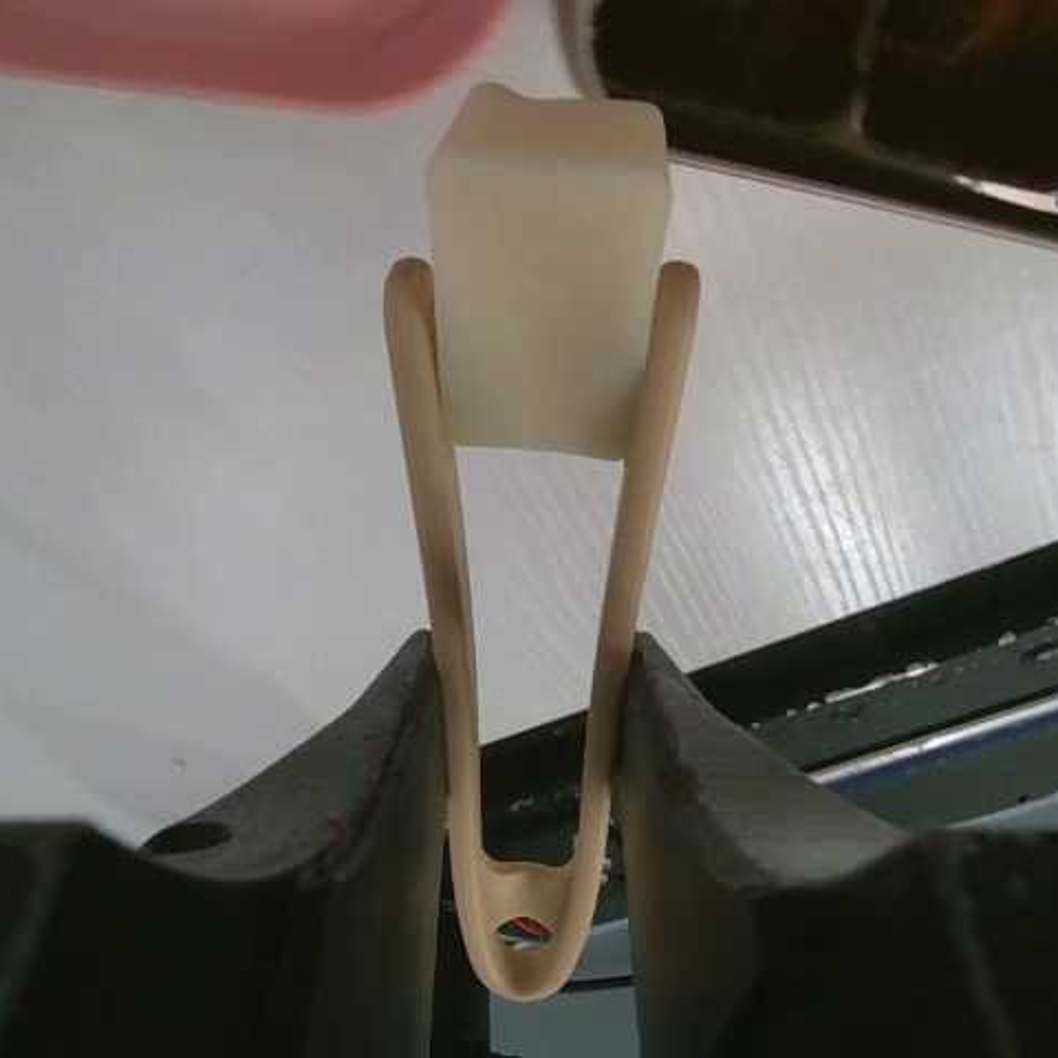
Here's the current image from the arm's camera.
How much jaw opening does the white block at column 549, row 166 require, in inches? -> Approx. 0.9 inches
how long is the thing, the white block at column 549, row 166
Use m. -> Approx. 0.035 meters
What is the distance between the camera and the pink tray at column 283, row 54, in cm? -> Approx. 17.3 centimeters
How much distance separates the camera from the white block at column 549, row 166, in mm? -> Approx. 88 millimeters
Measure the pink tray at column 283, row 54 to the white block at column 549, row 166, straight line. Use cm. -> Approx. 11.2 centimeters
